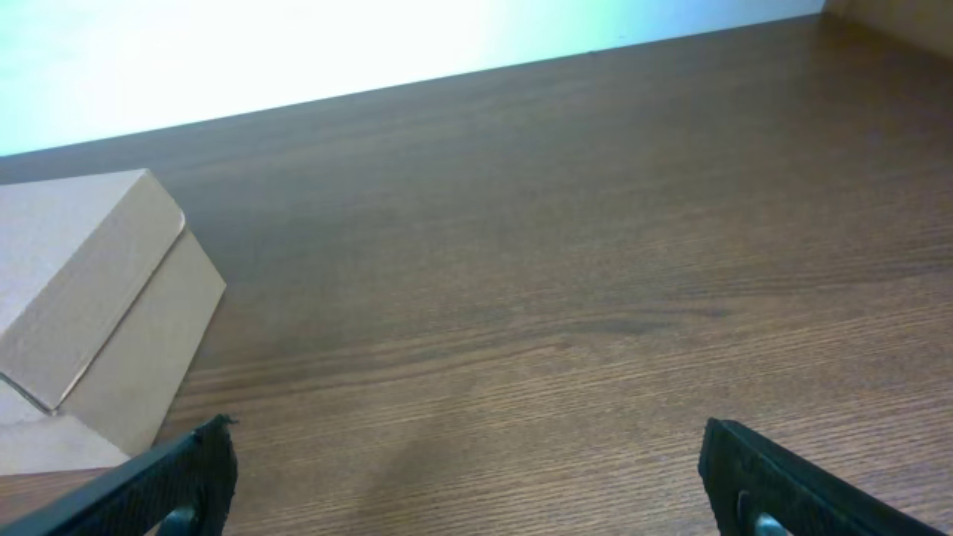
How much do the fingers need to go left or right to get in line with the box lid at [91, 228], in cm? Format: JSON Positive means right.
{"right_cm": -19.0}
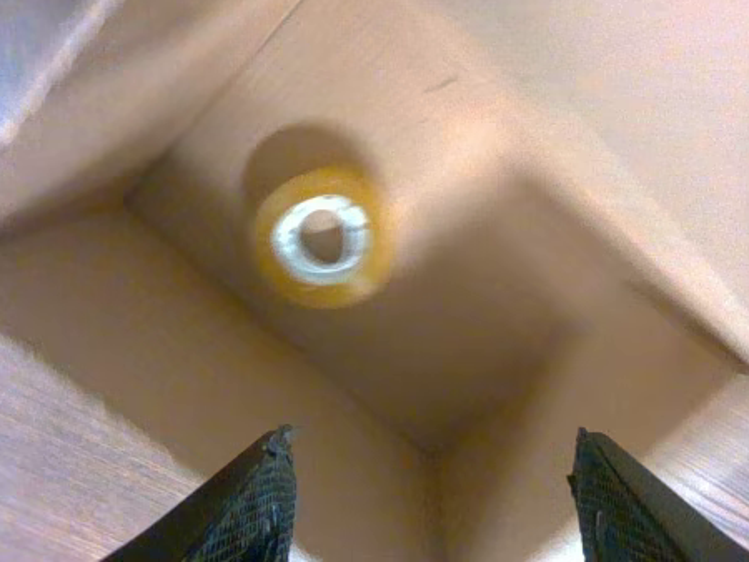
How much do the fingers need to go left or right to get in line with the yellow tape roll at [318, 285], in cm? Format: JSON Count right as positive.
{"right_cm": -4.9}
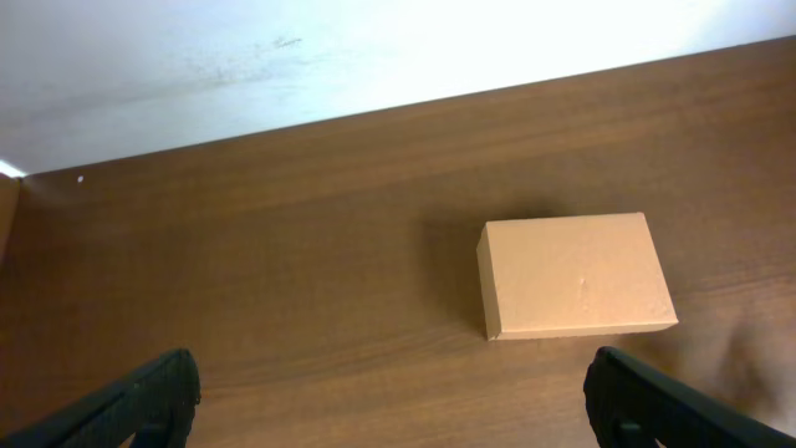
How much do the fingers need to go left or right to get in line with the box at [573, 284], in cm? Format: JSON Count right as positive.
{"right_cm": 20.2}
